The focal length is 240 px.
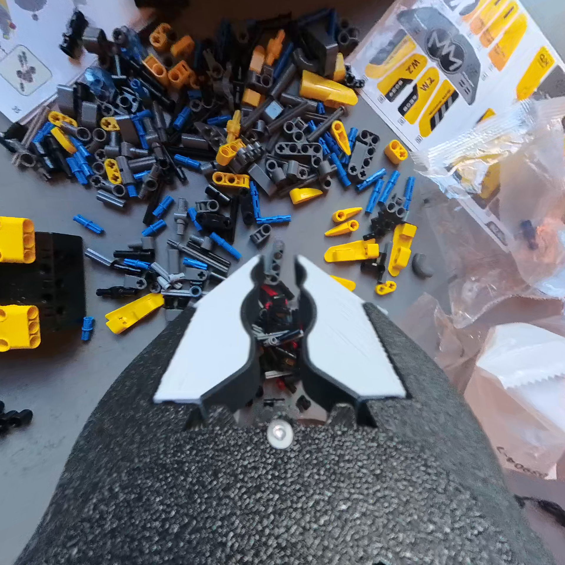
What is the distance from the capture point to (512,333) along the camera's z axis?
0.447 feet

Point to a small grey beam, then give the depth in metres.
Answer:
(274, 262), 0.168 metres

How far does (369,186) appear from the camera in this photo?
173 mm

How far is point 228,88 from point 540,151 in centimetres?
20.0

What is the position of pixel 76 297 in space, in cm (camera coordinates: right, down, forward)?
(-12.9, 0.9, 14.8)

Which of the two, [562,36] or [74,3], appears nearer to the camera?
[74,3]

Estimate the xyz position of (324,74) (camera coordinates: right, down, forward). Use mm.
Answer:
(27, -133, 152)

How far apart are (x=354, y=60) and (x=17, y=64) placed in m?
0.206

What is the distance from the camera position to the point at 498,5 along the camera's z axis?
16.8cm

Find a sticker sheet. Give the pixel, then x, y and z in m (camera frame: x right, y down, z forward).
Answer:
(443, 70), at (0.115, -0.151, 0.169)

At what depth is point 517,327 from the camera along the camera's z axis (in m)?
0.139

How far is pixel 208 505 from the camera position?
0.042 meters

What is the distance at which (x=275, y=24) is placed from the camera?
148 mm

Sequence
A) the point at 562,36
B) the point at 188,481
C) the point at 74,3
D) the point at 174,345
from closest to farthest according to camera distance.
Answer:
the point at 188,481 → the point at 174,345 → the point at 74,3 → the point at 562,36

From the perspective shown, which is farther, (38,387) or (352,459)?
(38,387)

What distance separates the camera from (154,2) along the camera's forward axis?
5.55 inches

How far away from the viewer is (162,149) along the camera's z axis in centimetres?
14.9

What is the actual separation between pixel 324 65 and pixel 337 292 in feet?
0.482

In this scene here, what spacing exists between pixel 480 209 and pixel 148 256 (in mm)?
243
